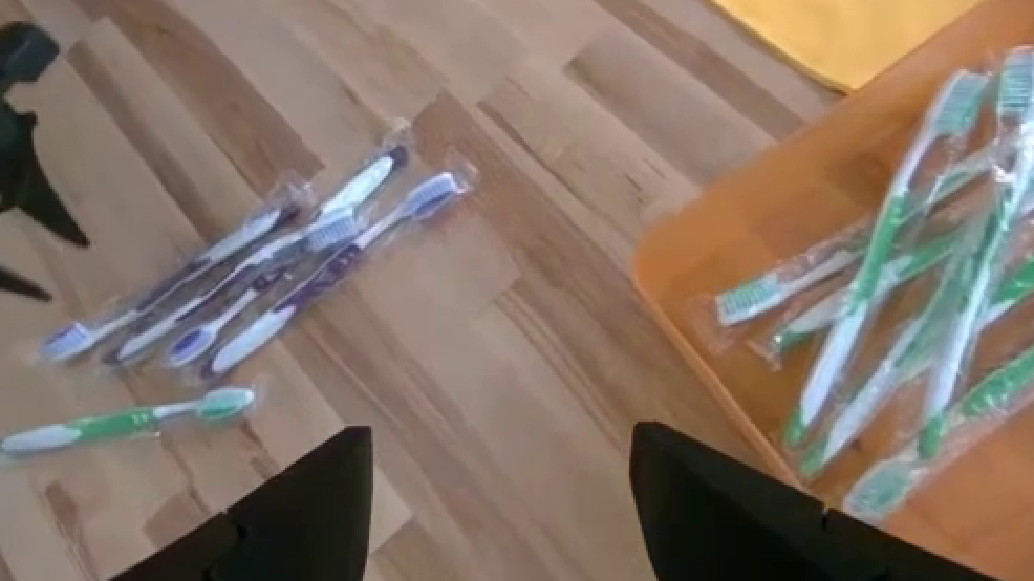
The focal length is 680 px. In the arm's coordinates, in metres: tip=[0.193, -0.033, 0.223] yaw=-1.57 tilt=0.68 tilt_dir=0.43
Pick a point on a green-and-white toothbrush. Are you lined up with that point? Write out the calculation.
Green-and-white toothbrush: at (1026, 374)
Going straight down, the gripper lands at: (627, 484)
Error right in the image ≈ 0.169 m
Error up in the image ≈ 0.044 m
Image right, in the arm's axes = (cos(yaw), sin(yaw)) = (cos(-1.57), sin(-1.57)) = (0.001, -1.000)
Image up, in the arm's axes = (-sin(yaw), cos(yaw)) = (1.000, 0.001)
Move = error right × image right + error up × image up = 0.169 × (0.001, -1.000) + 0.044 × (1.000, 0.001) = (0.044, -0.169) m
Goal = tip + move = (0.193, -0.033) + (0.044, -0.169) = (0.237, -0.202) m
Length of the move = √(0.044² + (-0.169)²) = 0.175 m
Lined up (within 0.02 m)? 0.175 ≥ 0.02, so no
